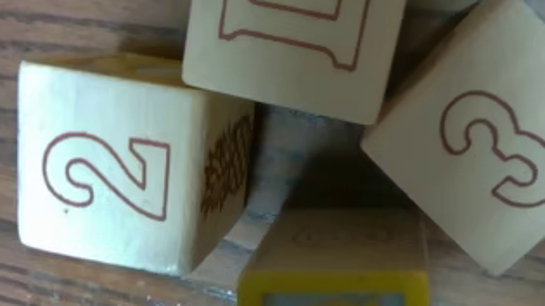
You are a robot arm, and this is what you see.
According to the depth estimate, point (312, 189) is 11.5 cm from the camera.
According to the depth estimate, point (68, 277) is 13.3 cm from the camera.
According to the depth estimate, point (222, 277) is 12.4 cm from the camera.
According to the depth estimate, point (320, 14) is 7.8 cm from the camera.
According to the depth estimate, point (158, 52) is 11.6 cm from the camera.
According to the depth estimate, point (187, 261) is 9.2 cm from the camera.
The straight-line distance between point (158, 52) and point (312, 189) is 4.1 cm.
